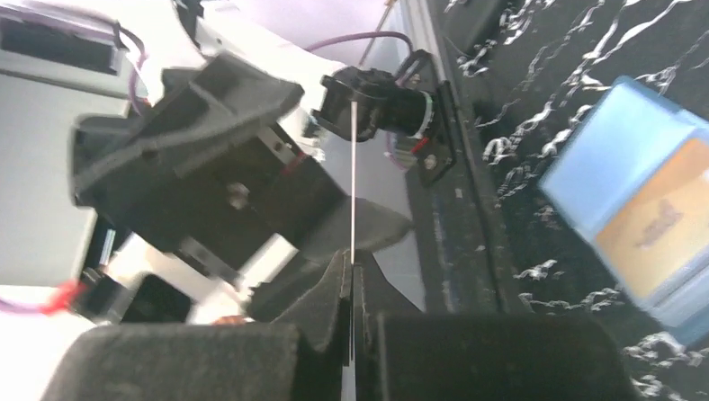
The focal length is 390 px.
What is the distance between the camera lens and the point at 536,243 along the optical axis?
33.6 centimetres

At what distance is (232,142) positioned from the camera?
0.563 feet

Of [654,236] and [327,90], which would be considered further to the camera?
[327,90]

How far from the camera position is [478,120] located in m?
0.437

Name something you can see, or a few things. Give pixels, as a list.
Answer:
- card (353, 166)

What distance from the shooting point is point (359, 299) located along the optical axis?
0.093 meters

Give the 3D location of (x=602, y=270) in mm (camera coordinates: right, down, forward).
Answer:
(179, 50, 276)

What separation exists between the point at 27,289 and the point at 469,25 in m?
2.598

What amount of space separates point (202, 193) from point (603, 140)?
0.272 meters

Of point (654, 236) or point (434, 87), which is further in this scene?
point (434, 87)

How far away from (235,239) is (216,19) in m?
0.364

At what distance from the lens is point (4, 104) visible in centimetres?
238.7

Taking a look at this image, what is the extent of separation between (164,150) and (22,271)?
2.633 metres

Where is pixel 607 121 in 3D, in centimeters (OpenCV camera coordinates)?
(18.0, -5.6, 27.4)

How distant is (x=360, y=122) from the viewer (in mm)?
478

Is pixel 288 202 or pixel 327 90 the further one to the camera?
pixel 327 90

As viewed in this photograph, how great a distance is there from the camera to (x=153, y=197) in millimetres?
209

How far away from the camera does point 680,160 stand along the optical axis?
0.735ft
